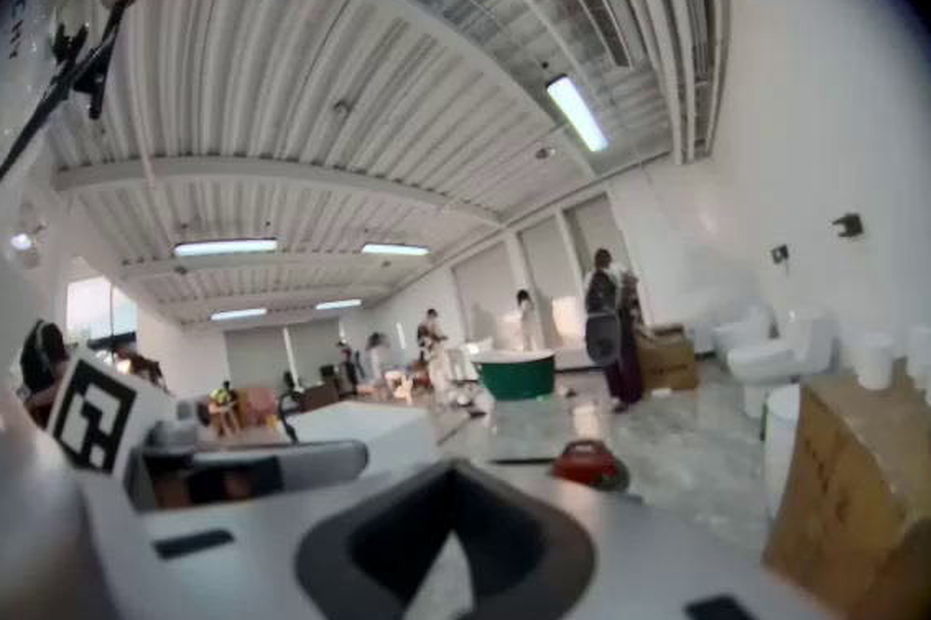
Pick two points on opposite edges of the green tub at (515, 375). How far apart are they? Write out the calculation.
True size ≈ 93.4 cm
Opposite edges: (479, 375), (553, 375)
Size in pixels = 553 - 479 = 74 px
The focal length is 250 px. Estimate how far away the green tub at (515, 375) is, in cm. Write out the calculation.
Depth = focal length * true size / size in pixels = 250 * 93.4 / 74 = 315.5 cm
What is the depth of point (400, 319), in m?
6.644
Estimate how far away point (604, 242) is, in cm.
312.9
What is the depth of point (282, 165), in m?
1.724
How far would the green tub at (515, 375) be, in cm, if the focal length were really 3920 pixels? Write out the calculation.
Depth = focal length * true size / size in pixels = 3920 * 93.4 / 74 = 4947.7 cm
